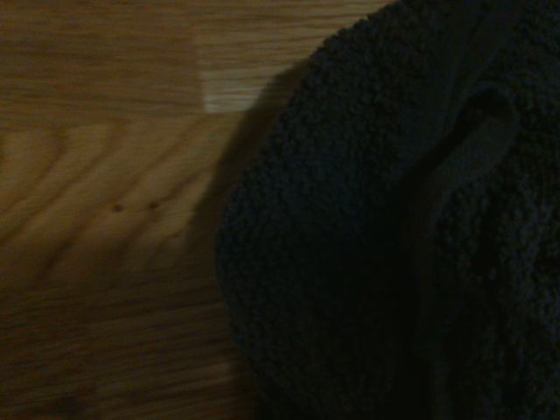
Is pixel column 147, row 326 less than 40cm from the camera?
yes
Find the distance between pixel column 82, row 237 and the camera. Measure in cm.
It's about 18.2cm away.
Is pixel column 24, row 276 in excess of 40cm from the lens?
no
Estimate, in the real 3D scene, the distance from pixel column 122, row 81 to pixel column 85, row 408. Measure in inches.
That's roughly 4.4in.
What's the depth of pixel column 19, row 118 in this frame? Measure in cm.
Estimated at 18.4cm.
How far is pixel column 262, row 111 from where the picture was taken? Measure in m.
It's 0.188m away.
